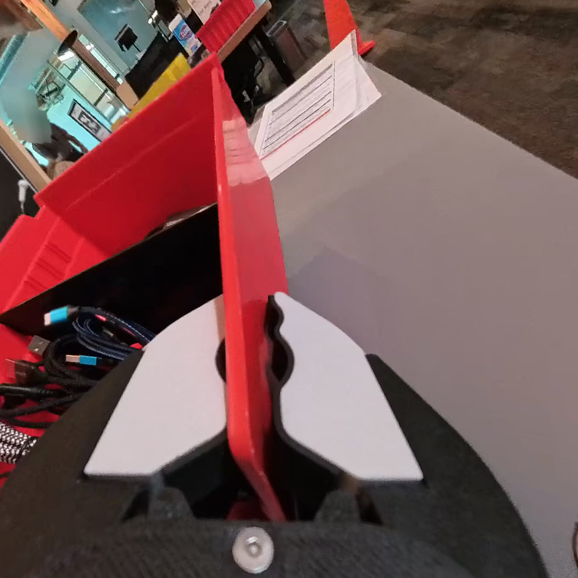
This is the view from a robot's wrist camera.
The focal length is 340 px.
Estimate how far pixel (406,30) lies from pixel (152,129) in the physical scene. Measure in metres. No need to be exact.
2.86 metres.
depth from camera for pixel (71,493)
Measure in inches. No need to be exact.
2 inches.
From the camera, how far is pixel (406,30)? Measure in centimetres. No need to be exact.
250 centimetres.
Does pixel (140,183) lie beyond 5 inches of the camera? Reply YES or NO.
YES.
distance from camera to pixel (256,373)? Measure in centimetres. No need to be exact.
9 centimetres.
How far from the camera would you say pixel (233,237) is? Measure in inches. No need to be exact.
5 inches.
